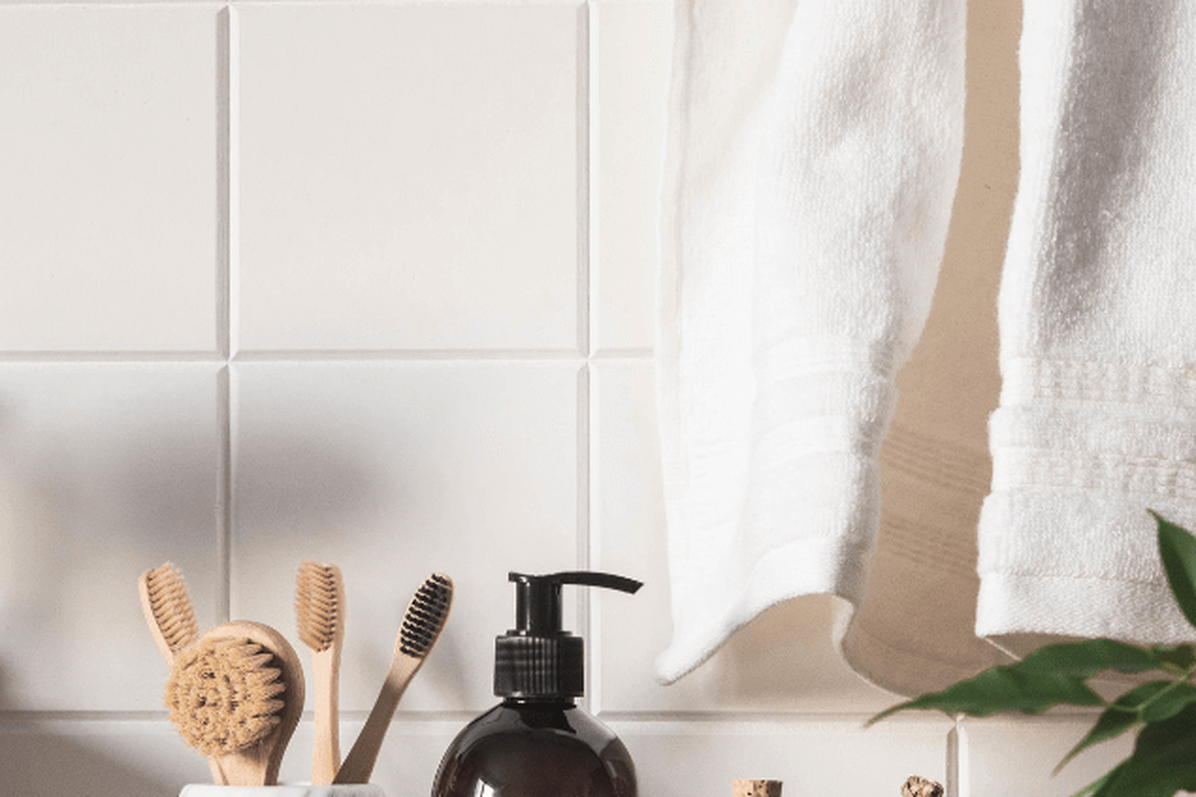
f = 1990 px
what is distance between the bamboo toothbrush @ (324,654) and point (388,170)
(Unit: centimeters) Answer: Estimated: 21.6 centimeters.
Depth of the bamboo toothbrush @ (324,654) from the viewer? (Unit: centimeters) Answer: 77.9 centimeters or so.
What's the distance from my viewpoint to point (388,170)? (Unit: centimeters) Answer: Somewhere near 84.7 centimeters.
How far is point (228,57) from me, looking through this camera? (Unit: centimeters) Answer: Estimated at 85.2 centimeters.
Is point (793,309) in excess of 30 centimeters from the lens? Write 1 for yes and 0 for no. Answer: 1
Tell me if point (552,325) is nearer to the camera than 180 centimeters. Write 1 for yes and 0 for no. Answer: 1
